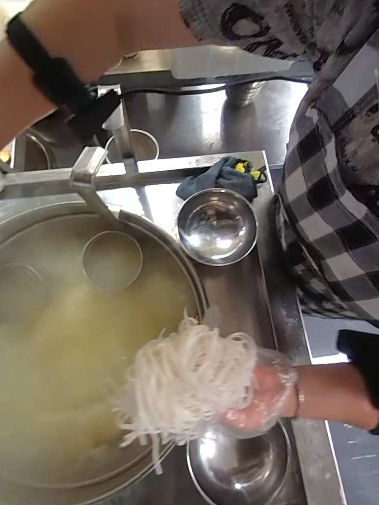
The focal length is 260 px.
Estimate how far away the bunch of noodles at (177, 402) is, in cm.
25.9
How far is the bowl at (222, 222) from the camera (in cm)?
50.7
